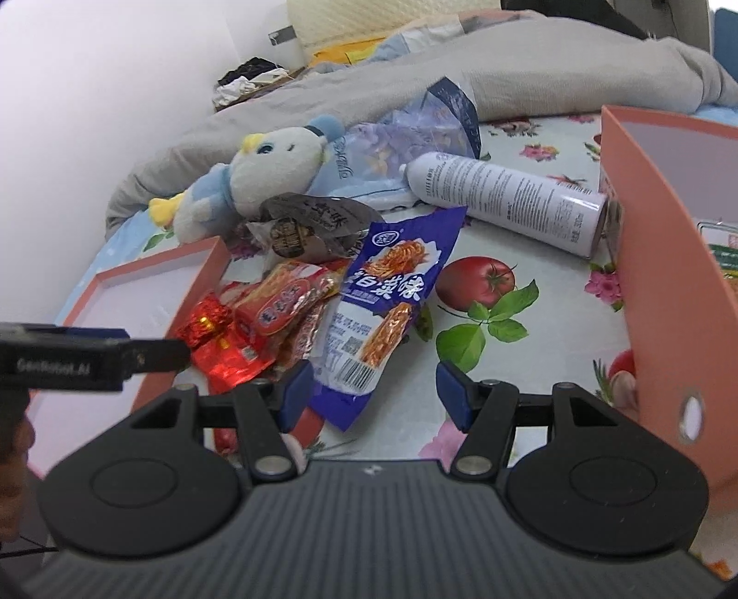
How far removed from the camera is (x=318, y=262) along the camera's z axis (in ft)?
1.130

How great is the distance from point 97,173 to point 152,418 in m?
1.387

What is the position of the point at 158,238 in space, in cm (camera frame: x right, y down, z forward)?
(-39.8, -8.4, 53.7)

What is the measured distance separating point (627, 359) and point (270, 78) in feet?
6.440

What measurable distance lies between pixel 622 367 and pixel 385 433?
0.543ft

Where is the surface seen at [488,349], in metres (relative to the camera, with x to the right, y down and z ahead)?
(0.079, 0.045, 0.228)

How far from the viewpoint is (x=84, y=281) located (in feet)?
1.830

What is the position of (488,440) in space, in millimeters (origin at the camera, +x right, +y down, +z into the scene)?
(24, 33, 64)

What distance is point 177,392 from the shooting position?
78 mm

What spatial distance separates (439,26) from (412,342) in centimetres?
94.8

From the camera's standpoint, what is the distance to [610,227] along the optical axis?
9.69 inches

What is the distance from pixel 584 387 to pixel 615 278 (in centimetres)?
11.1

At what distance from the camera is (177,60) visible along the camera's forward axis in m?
1.245

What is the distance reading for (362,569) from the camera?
34 millimetres

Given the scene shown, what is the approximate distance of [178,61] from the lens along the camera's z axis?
1.255 metres

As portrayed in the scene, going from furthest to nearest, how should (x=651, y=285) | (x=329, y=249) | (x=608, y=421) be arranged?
(x=329, y=249) > (x=651, y=285) > (x=608, y=421)

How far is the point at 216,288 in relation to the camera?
0.360 metres

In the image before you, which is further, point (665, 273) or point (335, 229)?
point (335, 229)

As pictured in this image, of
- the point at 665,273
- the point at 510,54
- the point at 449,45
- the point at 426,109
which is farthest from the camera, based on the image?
the point at 449,45

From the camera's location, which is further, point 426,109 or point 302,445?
point 426,109

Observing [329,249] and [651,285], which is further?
[329,249]

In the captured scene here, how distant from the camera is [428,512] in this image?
0.146 feet

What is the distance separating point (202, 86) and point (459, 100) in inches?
68.85
